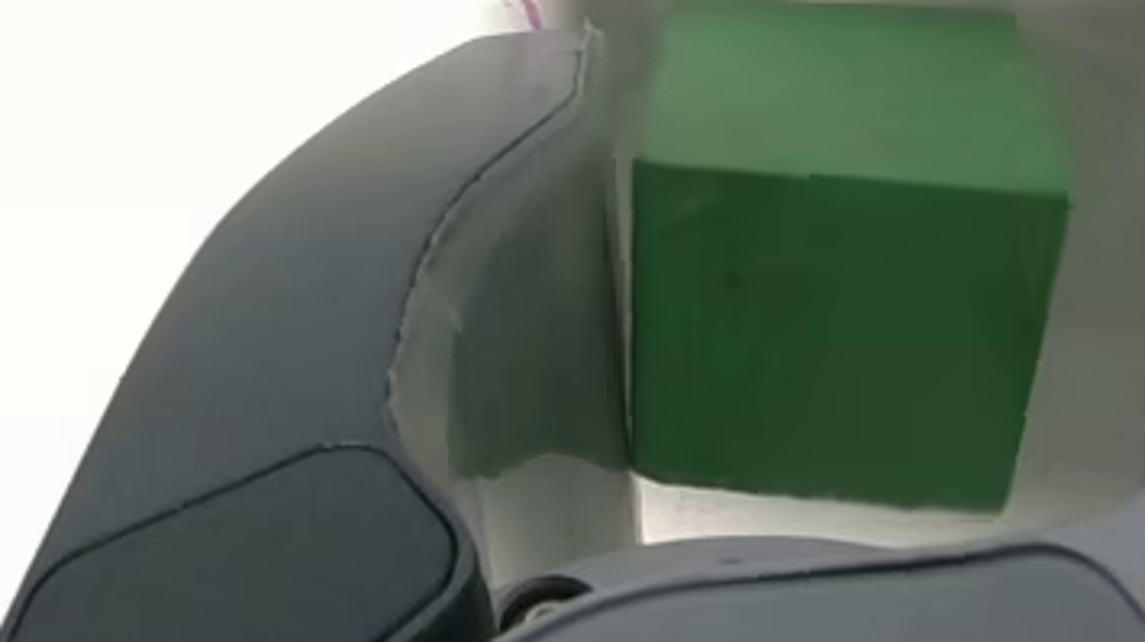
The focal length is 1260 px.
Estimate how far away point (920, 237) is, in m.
0.112
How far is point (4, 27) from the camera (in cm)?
16.2
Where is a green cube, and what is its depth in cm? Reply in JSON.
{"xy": [849, 175], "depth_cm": 11.0}
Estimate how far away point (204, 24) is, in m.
0.157
